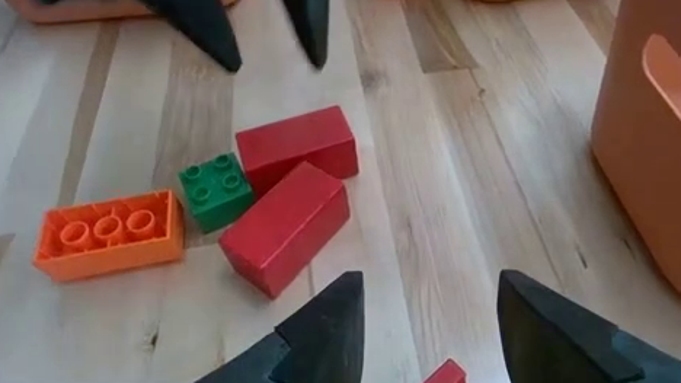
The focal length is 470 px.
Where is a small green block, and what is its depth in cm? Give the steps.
Pixel: (220, 195)
Edge pixels: (187, 206), (245, 178)
Size in pixels = √((245 - 187)² + (206 - 178)²) = 64 px
Actual size ≈ 3.3 cm
Distance from the camera = focal length · actual size / size in pixels = 470 · 3.3 / 64 = 24.2 cm
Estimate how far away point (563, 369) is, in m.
0.07
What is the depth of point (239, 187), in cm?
24.7
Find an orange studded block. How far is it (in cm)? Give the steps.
Pixel: (112, 236)
Edge pixels: (101, 202), (113, 271)
Size in pixels = √((113 - 101)² + (271 - 202)²) = 70 px
Actual size ≈ 3.7 cm
Distance from the camera = focal length · actual size / size in pixels = 470 · 3.7 / 70 = 24.8 cm
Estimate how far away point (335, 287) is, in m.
0.10
